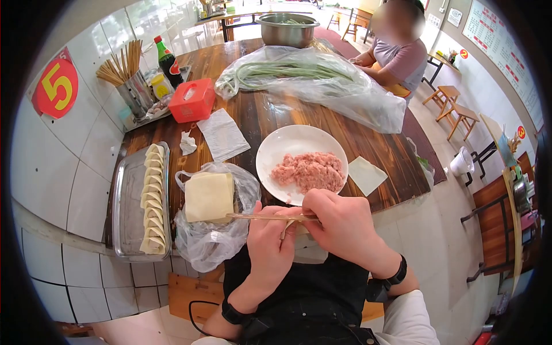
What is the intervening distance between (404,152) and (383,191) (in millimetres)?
176

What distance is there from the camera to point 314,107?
49.5 cm

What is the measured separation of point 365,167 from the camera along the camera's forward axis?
400mm

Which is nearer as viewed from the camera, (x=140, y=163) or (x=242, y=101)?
(x=140, y=163)

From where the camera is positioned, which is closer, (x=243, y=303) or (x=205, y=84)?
(x=243, y=303)

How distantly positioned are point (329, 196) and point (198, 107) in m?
0.403

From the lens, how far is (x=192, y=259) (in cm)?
24.3

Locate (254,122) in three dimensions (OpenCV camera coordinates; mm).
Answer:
(-68, -142, 460)

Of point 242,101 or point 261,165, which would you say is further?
point 242,101

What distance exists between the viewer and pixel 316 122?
462mm

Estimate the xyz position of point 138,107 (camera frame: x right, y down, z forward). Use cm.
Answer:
(-51.1, -24.5, 44.7)

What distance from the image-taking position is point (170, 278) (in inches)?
21.95

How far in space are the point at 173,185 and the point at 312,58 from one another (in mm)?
602

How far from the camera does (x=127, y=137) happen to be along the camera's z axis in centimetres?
46.6

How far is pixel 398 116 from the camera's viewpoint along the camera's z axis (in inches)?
16.77

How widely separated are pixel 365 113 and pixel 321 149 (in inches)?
8.73

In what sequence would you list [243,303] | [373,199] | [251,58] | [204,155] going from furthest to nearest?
[251,58], [204,155], [373,199], [243,303]

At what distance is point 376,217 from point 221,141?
1.224 meters

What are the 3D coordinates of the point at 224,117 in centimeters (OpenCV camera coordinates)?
(-15.6, -16.2, 46.2)

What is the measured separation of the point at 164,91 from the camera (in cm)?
49.0

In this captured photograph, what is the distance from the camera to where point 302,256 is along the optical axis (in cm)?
53.4

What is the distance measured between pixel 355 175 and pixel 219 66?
2.145 ft

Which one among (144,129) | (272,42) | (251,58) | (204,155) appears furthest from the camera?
(272,42)
